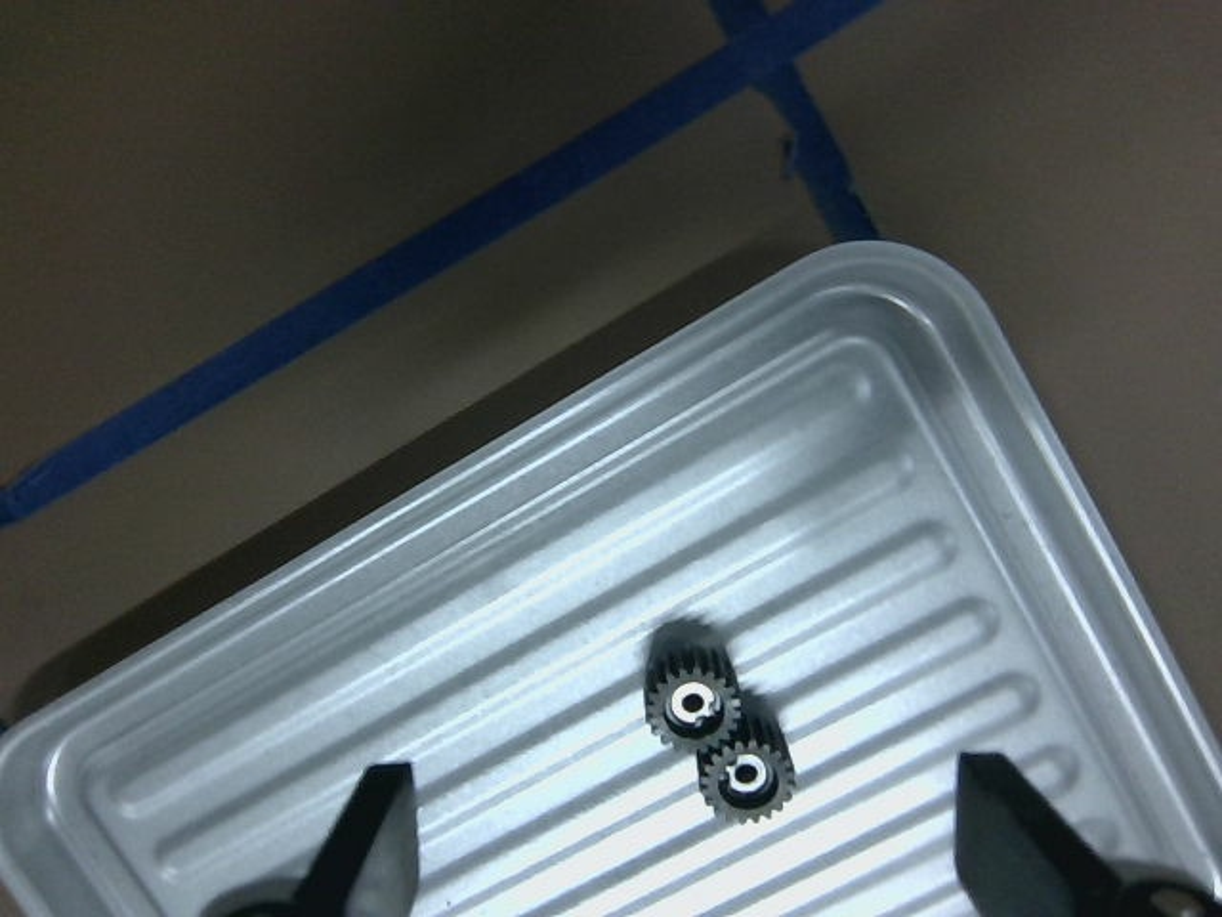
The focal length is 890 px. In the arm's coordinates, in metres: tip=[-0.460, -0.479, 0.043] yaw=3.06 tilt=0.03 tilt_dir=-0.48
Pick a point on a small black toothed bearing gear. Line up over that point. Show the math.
Small black toothed bearing gear: at (694, 705)
Going straight down, the gripper lands at: (673, 703)
Error right in the picture ≈ 0.004 m
Error up in the picture ≈ -0.002 m
Picture right, in the arm's axes = (cos(yaw), sin(yaw)) = (cos(3.06), sin(3.06)) = (-0.997, 0.082)
Picture up, in the arm's axes = (-sin(yaw), cos(yaw)) = (-0.082, -0.997)
Move = error right · picture right + error up · picture up = 0.004 · (-0.997, 0.082) + (-0.002) · (-0.082, -0.997) = (-0.004, 0.002) m
Goal = tip + move = (-0.460, -0.479) + (-0.004, 0.002) = (-0.464, -0.477) m
Distance to move = √((-0.004)² + 0.002²) = 0.004 m
Lined up to begin with (within 0.02 m)? 0.004 < 0.02, so yes
